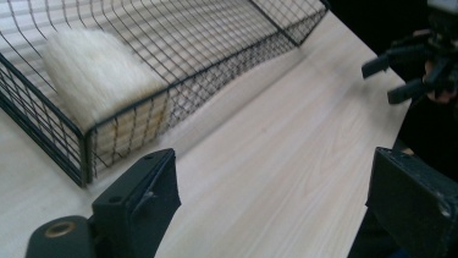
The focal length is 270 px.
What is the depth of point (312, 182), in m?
0.295
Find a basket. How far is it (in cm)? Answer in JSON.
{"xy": [203, 39], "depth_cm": 32.9}
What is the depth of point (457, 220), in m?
0.063
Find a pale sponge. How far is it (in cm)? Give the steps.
Pixel: (101, 78)
Endpoints: (56, 90), (127, 50)
Size in the image = √((127 − 56)² + (90 − 50)²) = 81 px
Actual size ≈ 5.6 cm
Depth = focal length × actual size ÷ size in the image = 270 × 5.6 ÷ 81 = 18.7 cm
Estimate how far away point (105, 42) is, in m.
0.188
